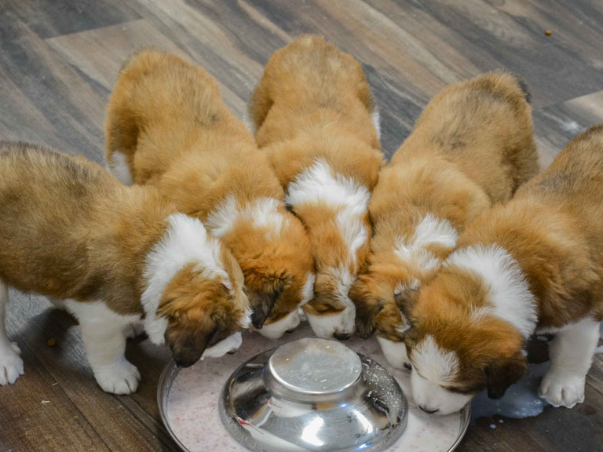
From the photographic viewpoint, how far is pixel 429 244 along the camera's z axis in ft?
10.1

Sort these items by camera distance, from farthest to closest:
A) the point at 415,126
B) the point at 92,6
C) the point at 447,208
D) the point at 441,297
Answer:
the point at 92,6 → the point at 415,126 → the point at 447,208 → the point at 441,297

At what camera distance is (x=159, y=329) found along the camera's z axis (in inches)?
114

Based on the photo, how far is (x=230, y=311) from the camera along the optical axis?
2.79 m

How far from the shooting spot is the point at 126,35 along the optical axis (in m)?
5.56

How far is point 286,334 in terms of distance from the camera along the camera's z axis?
3.40 m

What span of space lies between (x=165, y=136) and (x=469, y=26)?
125 inches

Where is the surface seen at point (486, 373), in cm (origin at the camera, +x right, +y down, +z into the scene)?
(58, 47, 267)

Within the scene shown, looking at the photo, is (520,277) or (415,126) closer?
(520,277)

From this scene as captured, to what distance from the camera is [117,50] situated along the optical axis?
17.7ft

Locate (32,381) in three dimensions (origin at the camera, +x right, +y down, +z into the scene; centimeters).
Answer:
(-104, 60, 330)

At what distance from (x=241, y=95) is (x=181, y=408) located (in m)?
2.44

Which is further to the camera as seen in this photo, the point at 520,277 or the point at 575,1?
the point at 575,1

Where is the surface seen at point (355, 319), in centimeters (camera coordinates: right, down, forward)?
(20, 35, 315)

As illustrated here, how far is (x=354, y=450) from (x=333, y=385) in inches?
9.8

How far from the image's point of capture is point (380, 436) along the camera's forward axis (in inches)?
117

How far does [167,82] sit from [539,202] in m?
1.67

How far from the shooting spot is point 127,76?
383 cm

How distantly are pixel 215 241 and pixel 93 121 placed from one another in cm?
210

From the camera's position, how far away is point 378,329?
3.08 meters

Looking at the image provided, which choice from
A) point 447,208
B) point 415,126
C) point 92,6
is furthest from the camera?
point 92,6

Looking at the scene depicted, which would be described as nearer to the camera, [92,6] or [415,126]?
[415,126]

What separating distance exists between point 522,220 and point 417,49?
2.92 metres
